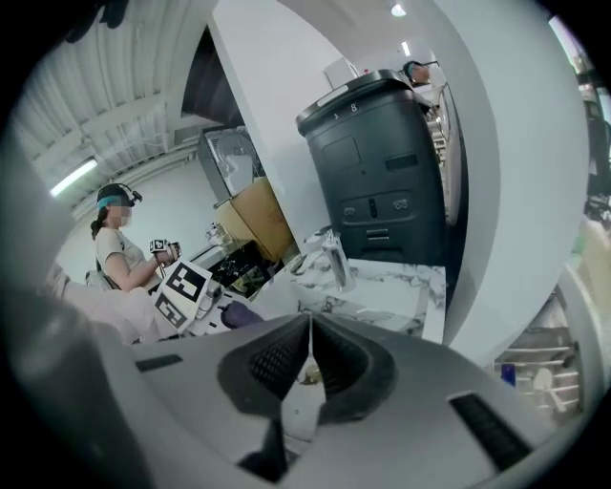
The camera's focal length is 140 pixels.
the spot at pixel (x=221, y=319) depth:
19.7 centimeters
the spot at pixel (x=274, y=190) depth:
79.4 centimeters
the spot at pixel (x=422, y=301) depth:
24.1 centimeters
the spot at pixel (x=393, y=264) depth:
31.6 centimeters
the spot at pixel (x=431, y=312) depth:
18.1 centimeters
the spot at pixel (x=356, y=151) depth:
49.8 centimeters
